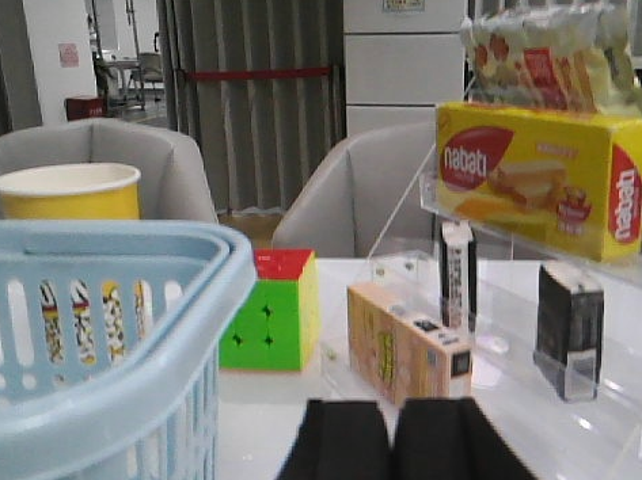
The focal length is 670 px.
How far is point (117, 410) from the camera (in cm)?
21.6
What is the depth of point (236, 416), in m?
0.554
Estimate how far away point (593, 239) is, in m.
0.449
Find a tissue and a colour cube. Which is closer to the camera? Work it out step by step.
Tissue: at (570, 330), depth ≈ 41.3 cm
Colour cube: at (272, 309), depth ≈ 60.0 cm
Comparison: 41.3 < 60.0
Closer to the camera: tissue
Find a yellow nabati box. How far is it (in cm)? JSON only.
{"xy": [543, 178], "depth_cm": 47.9}
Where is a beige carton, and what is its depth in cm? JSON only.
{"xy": [405, 341], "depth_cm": 51.2}
